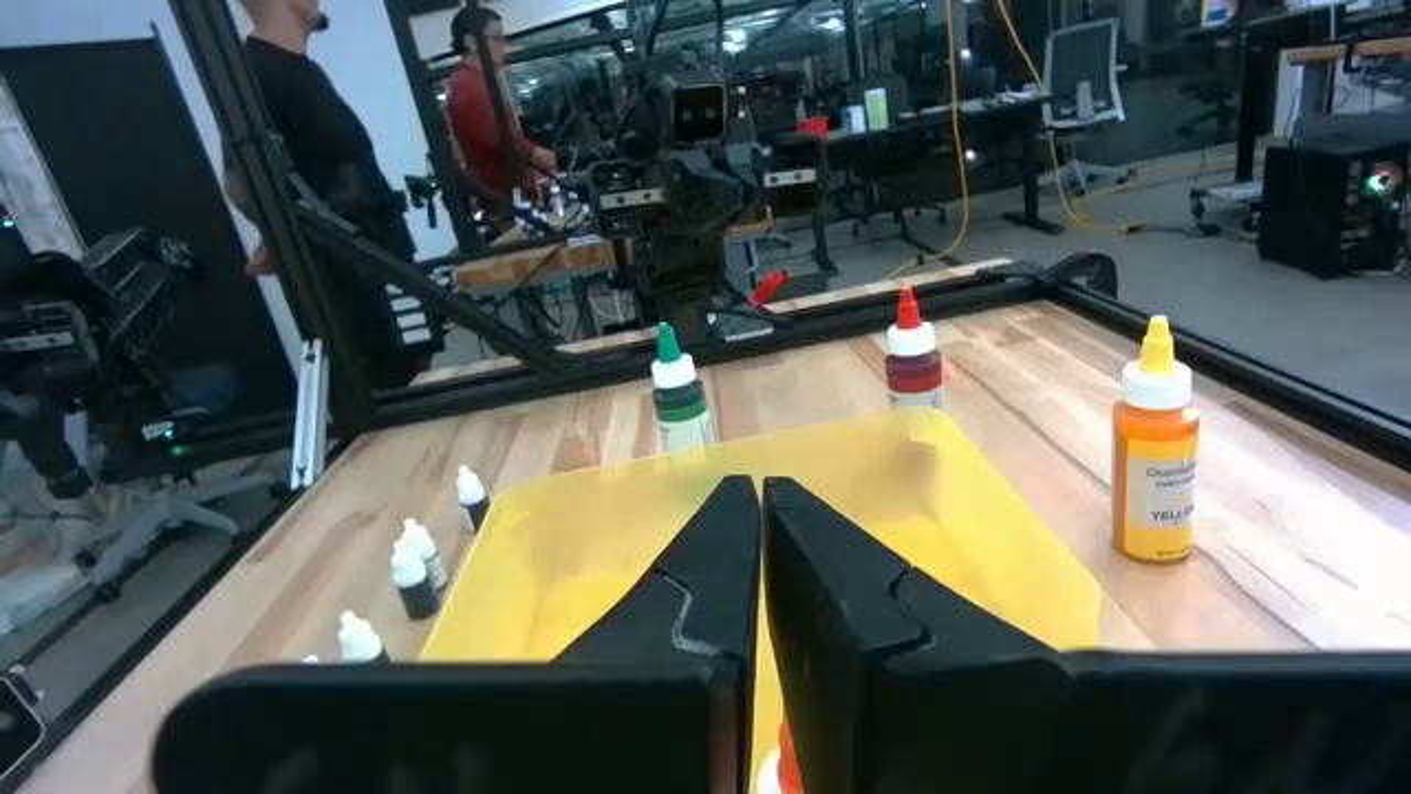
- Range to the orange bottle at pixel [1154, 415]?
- 321 millimeters
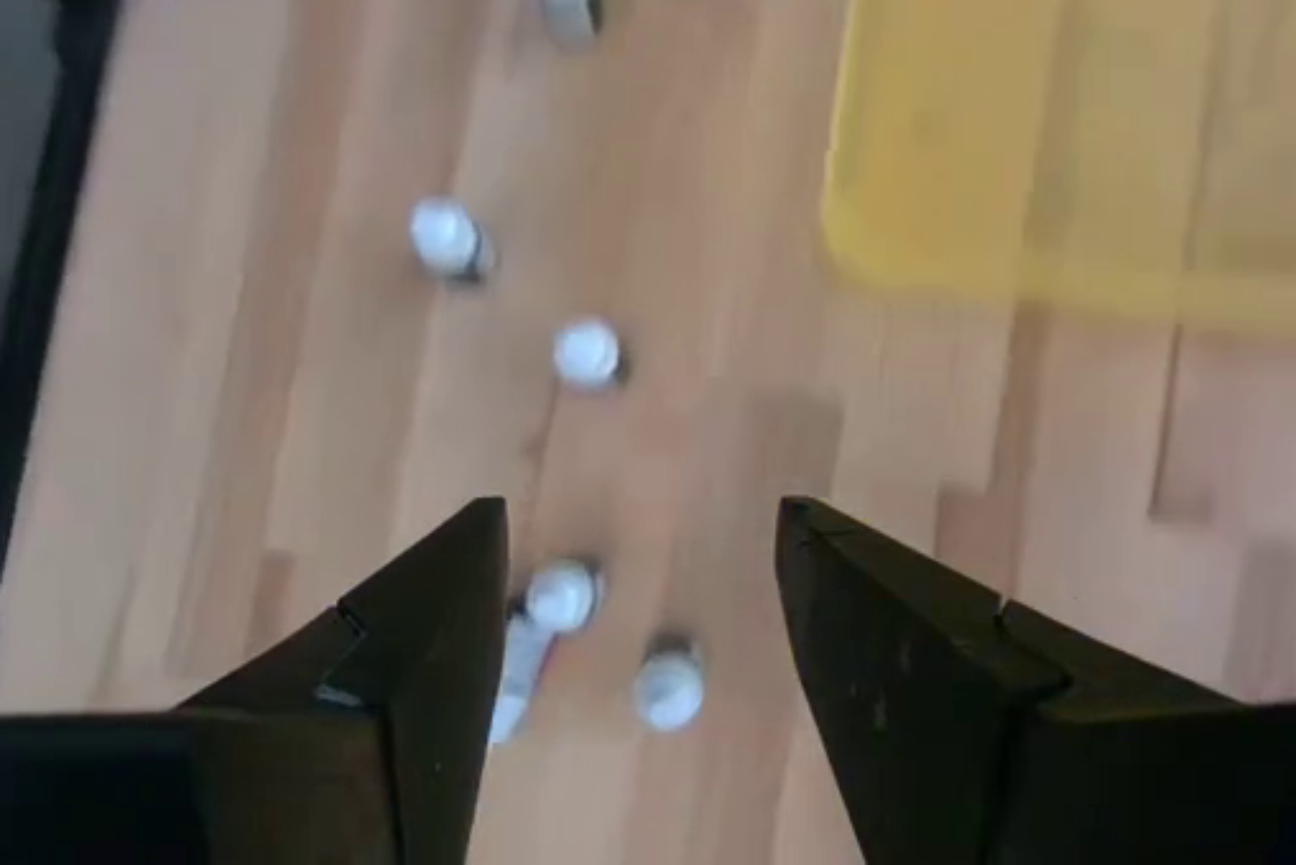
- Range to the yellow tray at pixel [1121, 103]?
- 245 millimeters
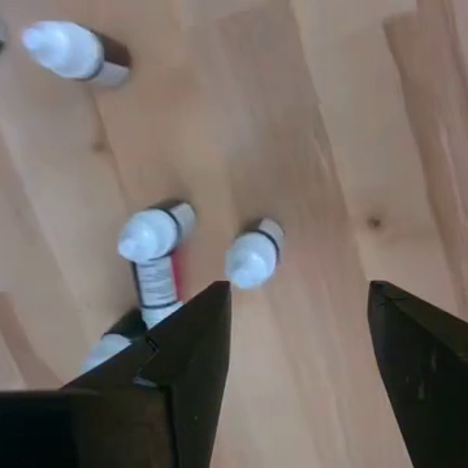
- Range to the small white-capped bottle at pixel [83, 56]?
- 139 millimeters
